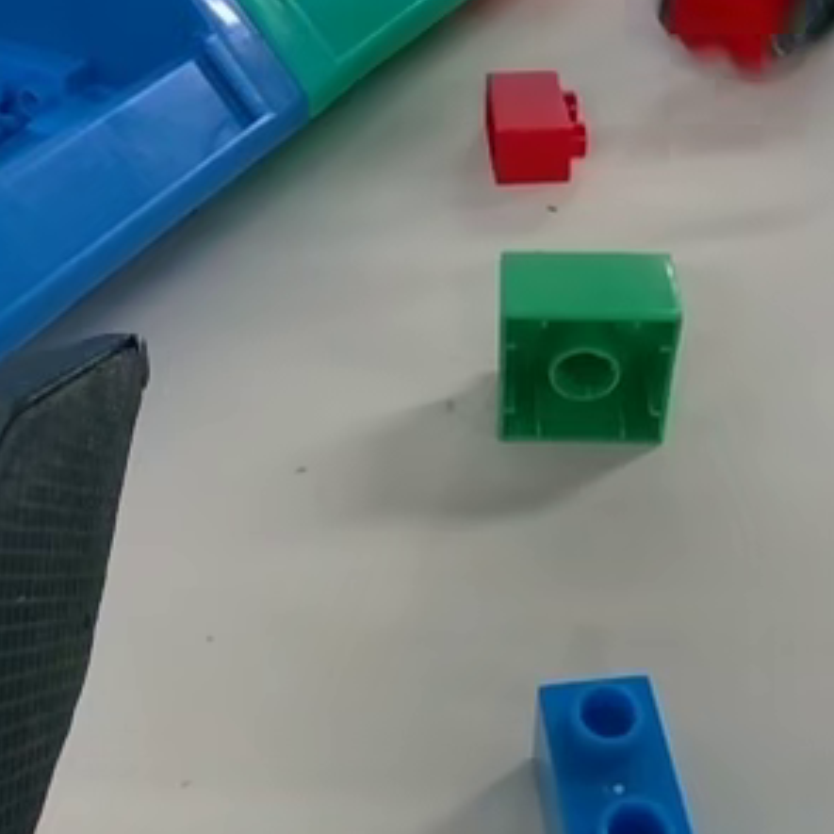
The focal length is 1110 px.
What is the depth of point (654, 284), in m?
0.202
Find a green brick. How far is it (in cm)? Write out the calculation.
Pixel: (592, 320)
Opposite edges: (590, 255), (590, 439)
Span in the image = 439 - 255 = 184 px
Physical span ≈ 3.6 cm
Distance from the camera = focal length · physical span / span in the image = 1110 · 3.6 / 184 = 21.7 cm
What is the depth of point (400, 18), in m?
0.295
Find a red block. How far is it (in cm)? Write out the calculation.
Pixel: (535, 120)
Opposite edges: (487, 127), (583, 127)
Span in the image = 583 - 487 = 96 px
Physical span ≈ 2.5 cm
Distance from the camera = focal length · physical span / span in the image = 1110 · 2.5 / 96 = 28.9 cm
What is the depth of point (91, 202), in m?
0.219
